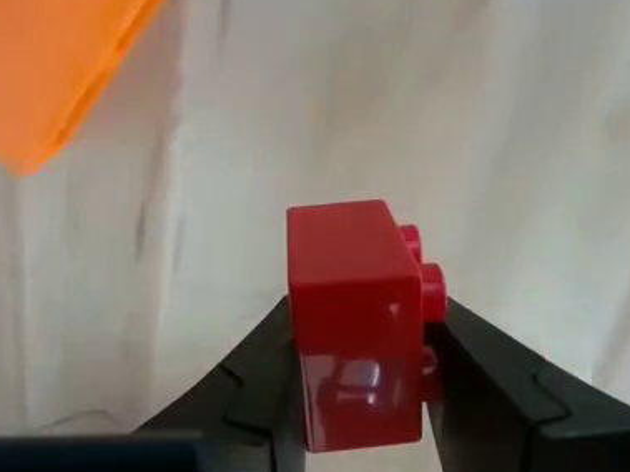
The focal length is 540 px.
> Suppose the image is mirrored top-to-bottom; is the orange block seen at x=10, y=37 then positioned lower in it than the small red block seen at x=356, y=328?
yes
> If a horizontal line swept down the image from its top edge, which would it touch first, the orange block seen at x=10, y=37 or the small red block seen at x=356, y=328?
the orange block
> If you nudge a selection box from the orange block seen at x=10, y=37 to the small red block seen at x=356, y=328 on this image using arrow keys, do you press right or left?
right
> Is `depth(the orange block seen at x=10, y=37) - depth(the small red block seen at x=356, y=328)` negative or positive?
positive
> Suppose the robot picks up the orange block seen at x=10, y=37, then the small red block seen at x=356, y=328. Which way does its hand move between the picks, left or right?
right
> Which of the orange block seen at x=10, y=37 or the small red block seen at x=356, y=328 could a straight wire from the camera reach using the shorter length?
the small red block
